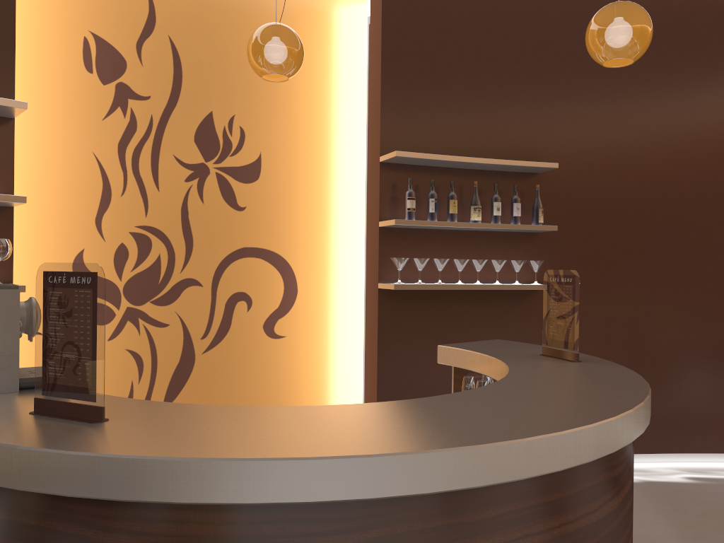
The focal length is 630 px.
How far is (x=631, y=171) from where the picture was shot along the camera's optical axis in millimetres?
4830

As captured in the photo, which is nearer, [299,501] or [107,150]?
[299,501]

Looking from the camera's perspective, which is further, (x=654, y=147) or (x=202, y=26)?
(x=654, y=147)

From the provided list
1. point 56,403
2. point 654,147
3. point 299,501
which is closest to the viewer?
point 299,501

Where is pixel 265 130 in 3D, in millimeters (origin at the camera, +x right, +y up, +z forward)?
(-720, 1052, 4677)

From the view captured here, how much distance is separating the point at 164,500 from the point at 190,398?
10.5 feet

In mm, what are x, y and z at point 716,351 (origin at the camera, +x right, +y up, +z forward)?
(2765, -626, 4890)

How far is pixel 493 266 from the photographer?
4468 mm

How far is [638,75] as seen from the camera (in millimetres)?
4832

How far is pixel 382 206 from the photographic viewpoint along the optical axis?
4.31 m

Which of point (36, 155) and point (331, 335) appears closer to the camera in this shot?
point (36, 155)

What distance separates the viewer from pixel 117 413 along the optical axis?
173 centimetres

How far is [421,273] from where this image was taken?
4425mm

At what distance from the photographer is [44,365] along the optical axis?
67.8 inches

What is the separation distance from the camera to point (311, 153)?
4875mm

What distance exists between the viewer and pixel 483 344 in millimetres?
3434

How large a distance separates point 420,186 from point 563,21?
173 centimetres

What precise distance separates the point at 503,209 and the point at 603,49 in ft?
5.95

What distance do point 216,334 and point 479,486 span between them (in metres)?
3.32

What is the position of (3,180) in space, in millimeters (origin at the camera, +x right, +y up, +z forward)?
(-1788, 453, 3125)

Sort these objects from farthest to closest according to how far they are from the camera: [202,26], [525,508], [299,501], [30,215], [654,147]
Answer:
[654,147], [202,26], [30,215], [525,508], [299,501]

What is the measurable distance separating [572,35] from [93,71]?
3438 millimetres

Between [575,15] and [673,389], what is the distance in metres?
2.97
